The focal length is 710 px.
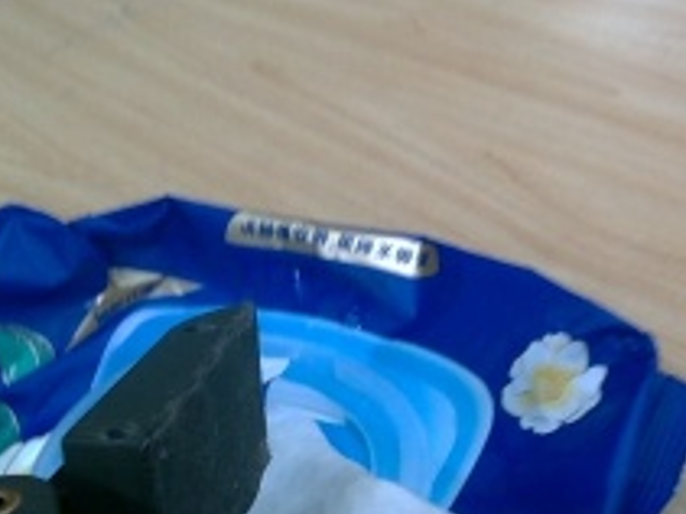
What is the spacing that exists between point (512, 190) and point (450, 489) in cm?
11.3

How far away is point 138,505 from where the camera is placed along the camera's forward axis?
0.07 metres

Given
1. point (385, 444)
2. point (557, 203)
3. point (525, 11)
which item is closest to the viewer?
point (385, 444)

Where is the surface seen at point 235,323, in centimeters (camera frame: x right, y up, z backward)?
(-1.3, -0.8, -8.8)

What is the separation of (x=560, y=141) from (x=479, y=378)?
11.2 centimetres

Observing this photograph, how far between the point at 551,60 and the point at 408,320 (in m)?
0.15

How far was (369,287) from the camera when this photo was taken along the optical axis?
20.3cm

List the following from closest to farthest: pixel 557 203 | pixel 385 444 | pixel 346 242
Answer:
pixel 385 444 < pixel 346 242 < pixel 557 203

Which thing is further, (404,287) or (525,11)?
(525,11)

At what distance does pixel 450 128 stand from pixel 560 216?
6.1 centimetres

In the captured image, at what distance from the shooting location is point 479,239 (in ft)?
0.75

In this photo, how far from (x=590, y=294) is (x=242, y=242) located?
0.346ft

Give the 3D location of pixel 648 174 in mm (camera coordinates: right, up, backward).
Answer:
(107, 29, -237)

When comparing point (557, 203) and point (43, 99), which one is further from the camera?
point (43, 99)

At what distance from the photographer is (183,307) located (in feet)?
0.70

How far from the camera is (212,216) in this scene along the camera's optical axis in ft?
0.72

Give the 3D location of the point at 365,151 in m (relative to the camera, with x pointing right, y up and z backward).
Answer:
(0.009, 0.039, -0.268)

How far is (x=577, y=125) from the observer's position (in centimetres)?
26.0

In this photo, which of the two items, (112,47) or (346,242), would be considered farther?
(112,47)

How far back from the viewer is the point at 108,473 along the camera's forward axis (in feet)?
0.21

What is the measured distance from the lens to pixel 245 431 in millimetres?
88

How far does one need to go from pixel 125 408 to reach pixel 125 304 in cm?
15.4

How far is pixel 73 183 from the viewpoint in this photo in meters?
0.28
